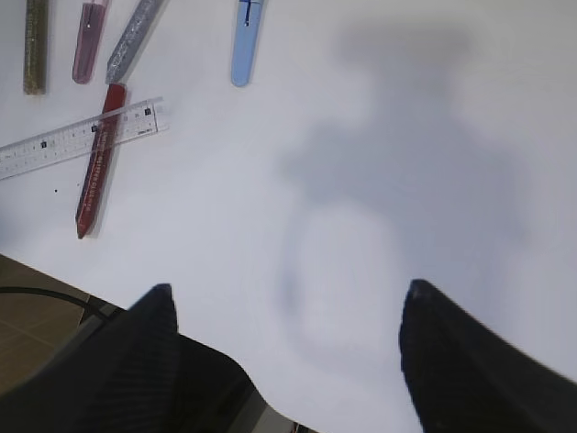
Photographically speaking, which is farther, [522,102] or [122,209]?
[122,209]

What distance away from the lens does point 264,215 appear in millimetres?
360

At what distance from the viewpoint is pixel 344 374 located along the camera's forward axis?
346 mm

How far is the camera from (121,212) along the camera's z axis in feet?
1.236

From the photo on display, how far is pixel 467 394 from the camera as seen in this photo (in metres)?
0.083

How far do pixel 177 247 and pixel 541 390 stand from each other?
1.064ft

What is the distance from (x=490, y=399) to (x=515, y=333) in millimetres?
296

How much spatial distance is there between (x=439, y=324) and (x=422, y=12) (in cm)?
32.4

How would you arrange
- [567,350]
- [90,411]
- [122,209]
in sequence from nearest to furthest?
1. [90,411]
2. [567,350]
3. [122,209]

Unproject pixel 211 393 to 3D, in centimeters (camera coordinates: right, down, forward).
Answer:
(-11.7, 26.8, 69.8)

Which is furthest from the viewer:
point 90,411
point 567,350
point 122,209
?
point 122,209

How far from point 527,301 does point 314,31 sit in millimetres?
263

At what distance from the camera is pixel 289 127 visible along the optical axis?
36.1cm

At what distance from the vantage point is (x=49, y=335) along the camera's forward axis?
3.945ft

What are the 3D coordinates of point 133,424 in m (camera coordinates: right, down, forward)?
(-0.031, 0.041, 0.091)

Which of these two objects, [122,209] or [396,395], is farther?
[122,209]

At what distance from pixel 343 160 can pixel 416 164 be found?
0.183ft

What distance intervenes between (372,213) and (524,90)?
0.146 meters

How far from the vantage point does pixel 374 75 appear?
0.354 m

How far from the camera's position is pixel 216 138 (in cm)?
36.9

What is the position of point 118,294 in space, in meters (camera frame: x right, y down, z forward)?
(-0.139, 0.063, 0.373)

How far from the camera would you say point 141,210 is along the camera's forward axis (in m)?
0.374

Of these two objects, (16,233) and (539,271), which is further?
(16,233)
